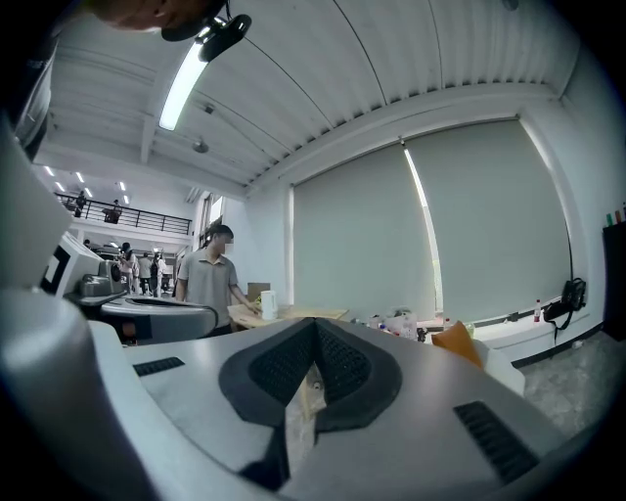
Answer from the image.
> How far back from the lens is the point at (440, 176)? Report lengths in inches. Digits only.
46.6
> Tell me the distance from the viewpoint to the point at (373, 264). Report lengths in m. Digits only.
1.561
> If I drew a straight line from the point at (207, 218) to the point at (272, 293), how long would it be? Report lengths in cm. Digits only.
634.6
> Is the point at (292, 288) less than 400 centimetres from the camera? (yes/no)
Yes
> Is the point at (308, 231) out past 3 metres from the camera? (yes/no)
No
